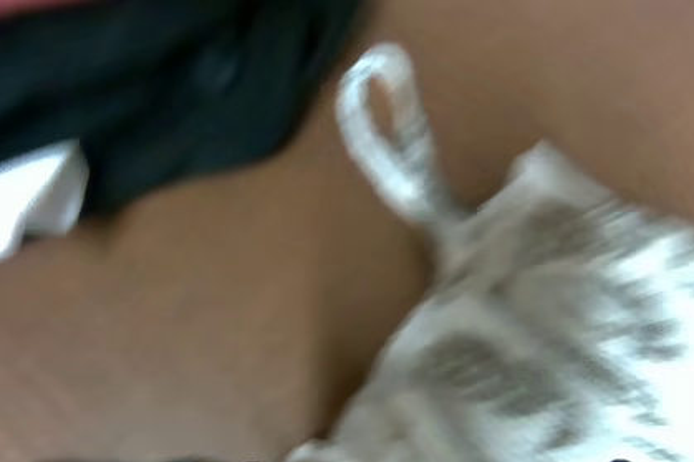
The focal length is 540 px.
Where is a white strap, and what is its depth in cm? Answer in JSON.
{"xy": [400, 168], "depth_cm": 22.8}
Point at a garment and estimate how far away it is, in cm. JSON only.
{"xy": [176, 81], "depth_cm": 16.8}
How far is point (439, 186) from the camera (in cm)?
23.1
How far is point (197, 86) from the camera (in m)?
0.174
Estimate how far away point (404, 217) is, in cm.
22.4
